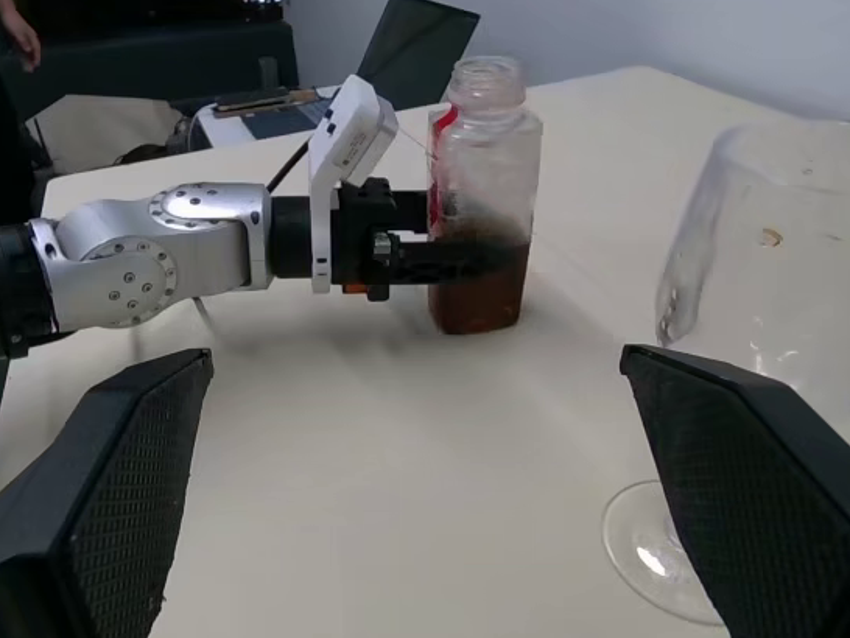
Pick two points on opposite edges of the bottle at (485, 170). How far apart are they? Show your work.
Physical size ~ 16.4 cm
Edges: (482, 331), (488, 57)
Size in pixels = sqrt((488 - 482)**2 + (331 - 57)**2) = 274 px
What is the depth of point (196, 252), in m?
0.33
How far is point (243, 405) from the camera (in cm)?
34.8
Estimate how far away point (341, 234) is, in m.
0.34
